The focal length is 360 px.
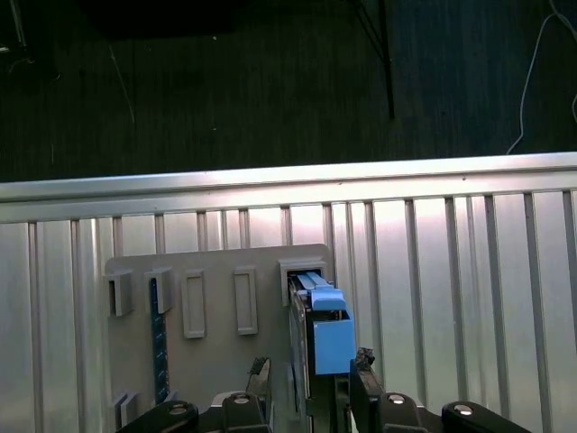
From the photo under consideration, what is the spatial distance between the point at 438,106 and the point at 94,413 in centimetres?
120.8

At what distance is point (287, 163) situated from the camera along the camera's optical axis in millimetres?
1128

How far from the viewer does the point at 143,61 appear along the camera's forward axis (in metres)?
1.139

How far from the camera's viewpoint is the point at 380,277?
1.115 ft

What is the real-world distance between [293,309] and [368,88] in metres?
1.060

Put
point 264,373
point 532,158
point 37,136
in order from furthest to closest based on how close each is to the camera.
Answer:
point 37,136, point 532,158, point 264,373

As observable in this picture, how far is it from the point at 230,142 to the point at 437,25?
2.641 ft

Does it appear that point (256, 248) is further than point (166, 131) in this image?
No

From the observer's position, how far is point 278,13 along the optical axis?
3.820 feet

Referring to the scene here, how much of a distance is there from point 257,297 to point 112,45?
1.161m

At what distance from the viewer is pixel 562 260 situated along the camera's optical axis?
345 millimetres

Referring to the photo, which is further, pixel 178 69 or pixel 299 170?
pixel 178 69

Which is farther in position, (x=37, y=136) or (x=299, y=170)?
(x=37, y=136)

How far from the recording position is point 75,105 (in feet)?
3.694

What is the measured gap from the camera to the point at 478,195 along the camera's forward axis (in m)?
0.347

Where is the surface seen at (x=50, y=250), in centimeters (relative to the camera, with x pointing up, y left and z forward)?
(-2.8, 22.2, 32.9)

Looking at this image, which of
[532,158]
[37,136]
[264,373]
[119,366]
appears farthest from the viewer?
[37,136]

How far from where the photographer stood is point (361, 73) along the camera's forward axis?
1160 millimetres

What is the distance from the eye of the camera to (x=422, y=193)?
345mm

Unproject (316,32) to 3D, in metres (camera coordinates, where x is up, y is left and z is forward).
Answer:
(0.615, -0.093, 1.163)

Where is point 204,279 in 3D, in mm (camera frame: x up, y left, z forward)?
(-53, 77, 323)

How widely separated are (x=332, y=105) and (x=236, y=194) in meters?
0.901

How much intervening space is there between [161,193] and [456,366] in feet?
1.069
